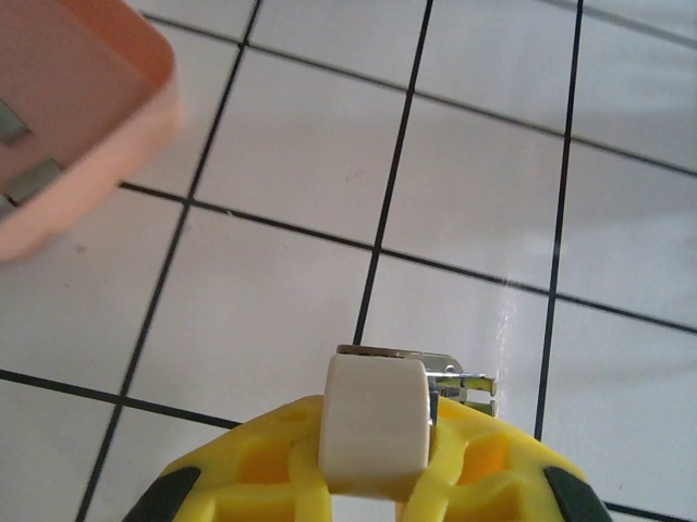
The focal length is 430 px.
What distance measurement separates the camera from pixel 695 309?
0.245m

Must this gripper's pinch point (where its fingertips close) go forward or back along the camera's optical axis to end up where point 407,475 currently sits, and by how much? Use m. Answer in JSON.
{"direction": "back", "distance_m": 0.031}

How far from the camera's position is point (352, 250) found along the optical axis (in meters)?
0.225

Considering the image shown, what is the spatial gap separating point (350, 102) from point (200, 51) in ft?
0.290

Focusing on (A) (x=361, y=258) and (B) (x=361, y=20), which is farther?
(B) (x=361, y=20)

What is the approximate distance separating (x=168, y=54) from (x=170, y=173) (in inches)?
2.24

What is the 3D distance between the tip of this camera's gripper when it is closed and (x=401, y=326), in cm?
12.9

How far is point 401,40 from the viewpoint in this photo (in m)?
0.260

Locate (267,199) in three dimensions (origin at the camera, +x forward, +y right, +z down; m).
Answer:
(0.226, -0.041, -0.033)

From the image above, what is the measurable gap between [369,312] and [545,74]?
190 mm

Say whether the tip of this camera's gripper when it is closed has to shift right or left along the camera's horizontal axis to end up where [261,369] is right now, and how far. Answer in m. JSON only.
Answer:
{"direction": "left", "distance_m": 0.042}

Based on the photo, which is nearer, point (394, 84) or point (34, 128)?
point (34, 128)

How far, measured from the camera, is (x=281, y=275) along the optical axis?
21.7 centimetres

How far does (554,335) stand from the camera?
230 mm

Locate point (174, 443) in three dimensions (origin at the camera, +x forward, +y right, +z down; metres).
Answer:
(0.193, -0.078, 0.081)

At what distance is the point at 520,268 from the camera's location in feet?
0.774

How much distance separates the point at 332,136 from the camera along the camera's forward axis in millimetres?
239

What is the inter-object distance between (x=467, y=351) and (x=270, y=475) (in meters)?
0.168

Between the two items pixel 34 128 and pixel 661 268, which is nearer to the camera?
pixel 34 128

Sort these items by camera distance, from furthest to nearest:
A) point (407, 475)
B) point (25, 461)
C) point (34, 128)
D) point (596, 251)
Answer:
point (596, 251) > point (34, 128) > point (25, 461) > point (407, 475)

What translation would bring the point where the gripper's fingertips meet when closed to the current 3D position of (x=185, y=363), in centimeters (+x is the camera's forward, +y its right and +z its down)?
(10.8, -7.7, 1.3)

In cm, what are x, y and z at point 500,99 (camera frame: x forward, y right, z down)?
(26.0, 9.4, -10.0)

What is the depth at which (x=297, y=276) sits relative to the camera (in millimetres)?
218

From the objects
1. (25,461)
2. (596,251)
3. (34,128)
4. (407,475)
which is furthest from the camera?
(596,251)

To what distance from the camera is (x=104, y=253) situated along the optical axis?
208mm

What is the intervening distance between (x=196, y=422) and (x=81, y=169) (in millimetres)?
121
